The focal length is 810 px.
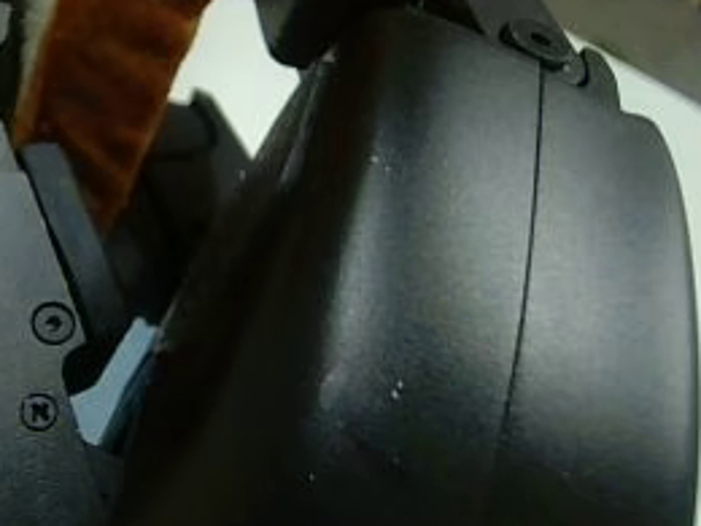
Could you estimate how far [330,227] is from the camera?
66 millimetres

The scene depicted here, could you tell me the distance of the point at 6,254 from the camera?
0.07 meters

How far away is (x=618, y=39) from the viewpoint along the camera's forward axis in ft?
8.92

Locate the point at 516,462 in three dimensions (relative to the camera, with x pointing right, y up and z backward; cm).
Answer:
(1.1, -1.4, -6.2)

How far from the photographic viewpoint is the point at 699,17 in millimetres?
3299

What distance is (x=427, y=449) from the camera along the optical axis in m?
0.06

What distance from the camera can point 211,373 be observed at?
2.51 inches

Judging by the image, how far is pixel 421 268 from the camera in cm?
6.6

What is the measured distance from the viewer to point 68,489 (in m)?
0.07

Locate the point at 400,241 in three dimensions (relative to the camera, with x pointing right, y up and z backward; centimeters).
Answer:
(0.4, 0.2, -6.7)

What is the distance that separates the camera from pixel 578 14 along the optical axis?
8.630 ft

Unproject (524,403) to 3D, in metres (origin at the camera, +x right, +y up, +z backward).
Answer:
(0.012, -0.010, -0.065)
